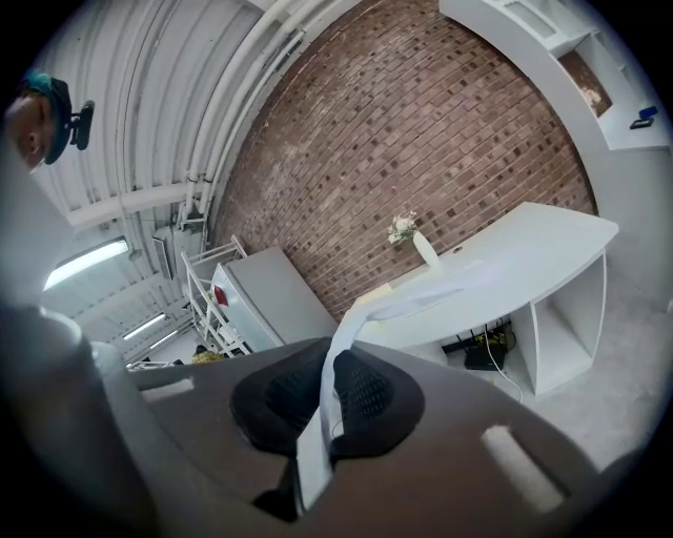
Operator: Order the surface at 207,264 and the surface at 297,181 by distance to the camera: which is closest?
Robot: The surface at 297,181
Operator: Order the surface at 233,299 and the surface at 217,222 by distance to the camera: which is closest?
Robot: The surface at 233,299
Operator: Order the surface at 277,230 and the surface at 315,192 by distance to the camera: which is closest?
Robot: The surface at 315,192
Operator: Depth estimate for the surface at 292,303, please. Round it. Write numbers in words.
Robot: One hundred eighteen centimetres
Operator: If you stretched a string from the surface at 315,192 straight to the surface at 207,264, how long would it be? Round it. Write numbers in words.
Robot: One hundred thirty-three centimetres
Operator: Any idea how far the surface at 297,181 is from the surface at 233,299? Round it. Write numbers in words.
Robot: Ninety-eight centimetres
